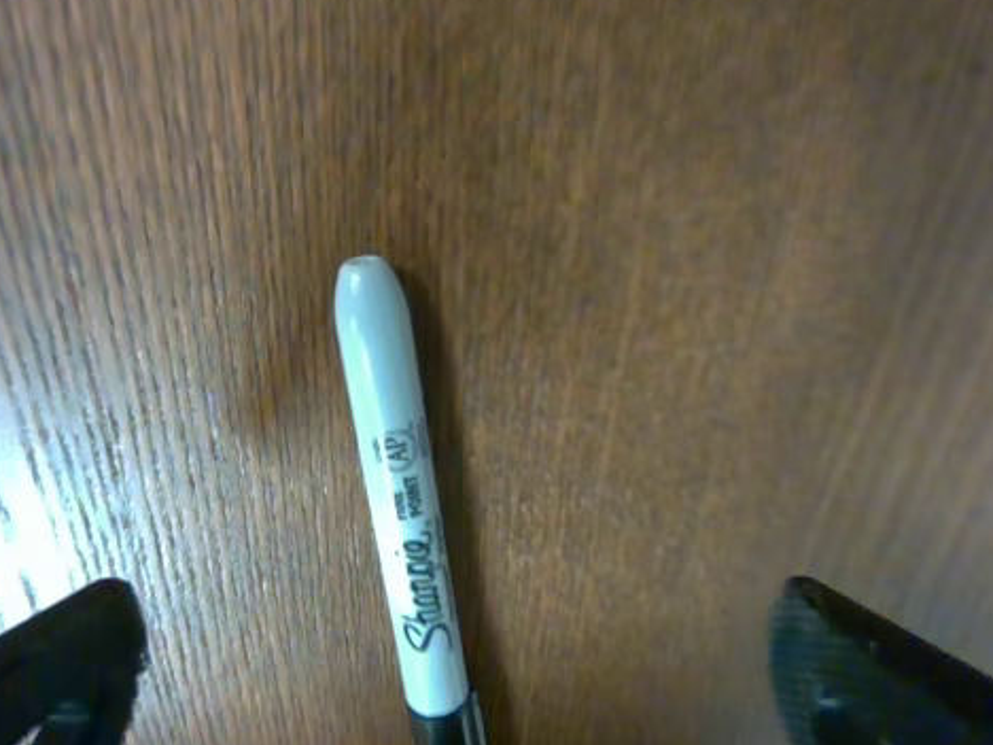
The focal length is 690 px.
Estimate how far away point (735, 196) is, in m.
0.112
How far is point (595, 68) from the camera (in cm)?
10.1
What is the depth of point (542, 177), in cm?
10.6
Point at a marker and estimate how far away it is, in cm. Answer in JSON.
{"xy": [374, 338], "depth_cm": 10.4}
